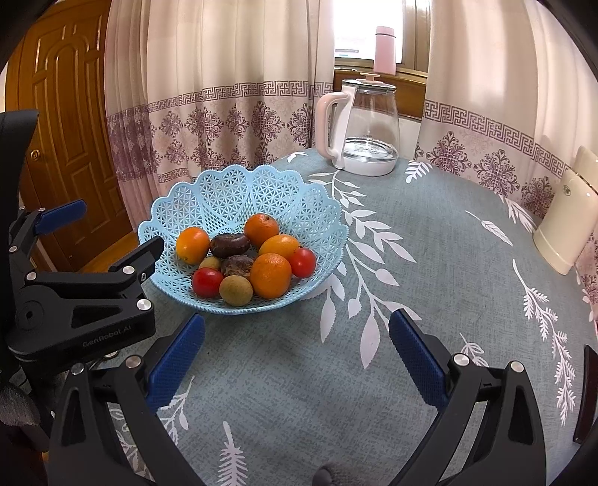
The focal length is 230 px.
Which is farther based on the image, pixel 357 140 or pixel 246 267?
pixel 357 140

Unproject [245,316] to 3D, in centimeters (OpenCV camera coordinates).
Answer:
(-4.7, 6.3, 20.0)

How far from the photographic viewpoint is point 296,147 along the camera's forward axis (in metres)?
0.660

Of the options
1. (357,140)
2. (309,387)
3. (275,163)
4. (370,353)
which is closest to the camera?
(309,387)

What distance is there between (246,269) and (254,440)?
0.501 ft

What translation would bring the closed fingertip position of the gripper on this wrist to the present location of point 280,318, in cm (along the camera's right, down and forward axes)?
(-1.6, 2.8, 7.1)

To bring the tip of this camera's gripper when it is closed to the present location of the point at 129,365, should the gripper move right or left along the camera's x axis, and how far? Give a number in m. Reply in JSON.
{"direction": "left", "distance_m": 0.060}

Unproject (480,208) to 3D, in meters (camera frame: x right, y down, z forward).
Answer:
(0.366, -0.077, 0.346)

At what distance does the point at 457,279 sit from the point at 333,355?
0.180m

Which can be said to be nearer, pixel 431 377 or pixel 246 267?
pixel 431 377

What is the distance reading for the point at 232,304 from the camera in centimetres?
18.1

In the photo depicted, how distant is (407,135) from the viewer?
0.542m

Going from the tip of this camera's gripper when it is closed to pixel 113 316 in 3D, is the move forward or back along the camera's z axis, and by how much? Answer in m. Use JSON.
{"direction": "back", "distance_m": 0.056}

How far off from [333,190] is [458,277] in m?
0.235

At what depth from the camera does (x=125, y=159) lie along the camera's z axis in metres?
1.047

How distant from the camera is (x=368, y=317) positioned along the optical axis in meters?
0.200

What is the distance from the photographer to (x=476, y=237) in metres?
0.280

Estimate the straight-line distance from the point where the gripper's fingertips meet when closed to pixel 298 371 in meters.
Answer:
0.070

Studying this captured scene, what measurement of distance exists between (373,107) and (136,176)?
136.5cm

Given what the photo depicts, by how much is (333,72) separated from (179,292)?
668mm

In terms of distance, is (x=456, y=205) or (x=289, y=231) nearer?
(x=289, y=231)

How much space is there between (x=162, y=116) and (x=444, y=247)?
125.7 cm

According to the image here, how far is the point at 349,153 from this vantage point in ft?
1.405

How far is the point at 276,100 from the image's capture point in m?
0.596

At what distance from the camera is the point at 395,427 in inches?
4.74

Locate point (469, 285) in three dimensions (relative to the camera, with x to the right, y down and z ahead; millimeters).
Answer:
(211, 47, 220)

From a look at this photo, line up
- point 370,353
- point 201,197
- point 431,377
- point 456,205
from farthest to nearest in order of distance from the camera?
point 456,205 → point 201,197 → point 370,353 → point 431,377
